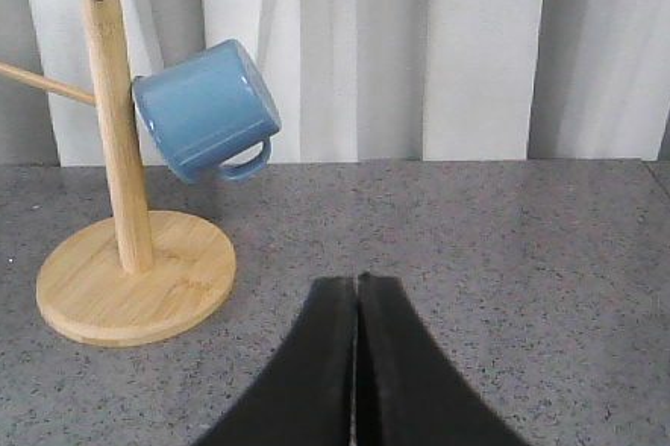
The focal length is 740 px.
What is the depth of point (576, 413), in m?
0.43
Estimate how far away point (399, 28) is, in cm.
62.4
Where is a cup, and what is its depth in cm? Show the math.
Pixel: (208, 108)
Endpoints: (156, 142), (269, 95)
Apparent size = √((269 - 156)² + (142 - 95)²) = 122 px
Actual size ≈ 7.4 cm
Depth = focal length · actual size / apparent size = 740 · 7.4 / 122 = 44.9 cm
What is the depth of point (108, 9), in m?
0.42
